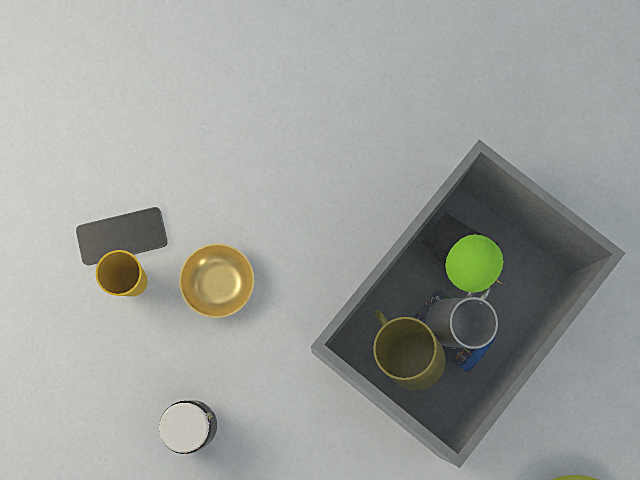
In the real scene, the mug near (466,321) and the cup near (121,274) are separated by 0.56 m, point to point.
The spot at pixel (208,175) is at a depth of 1.56 m.
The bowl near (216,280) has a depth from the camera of 1.53 m.
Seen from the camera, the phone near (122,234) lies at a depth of 1.54 m.
